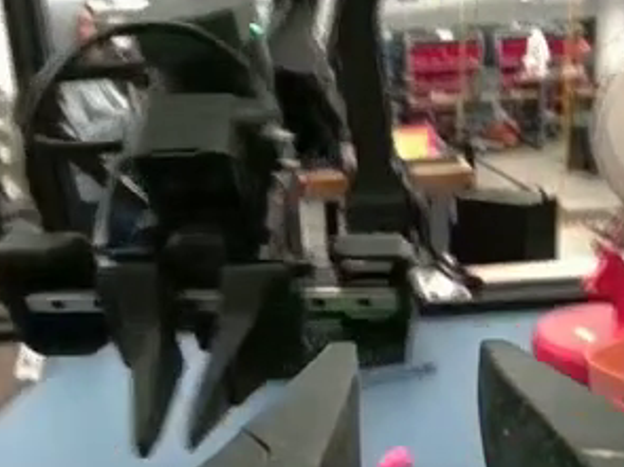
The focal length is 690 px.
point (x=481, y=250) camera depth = 2.5 m
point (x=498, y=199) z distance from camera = 2.5 m
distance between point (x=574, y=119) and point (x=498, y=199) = 2.4 m
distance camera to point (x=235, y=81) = 0.3 m
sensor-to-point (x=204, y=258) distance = 0.3 m
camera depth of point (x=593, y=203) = 4.0 m
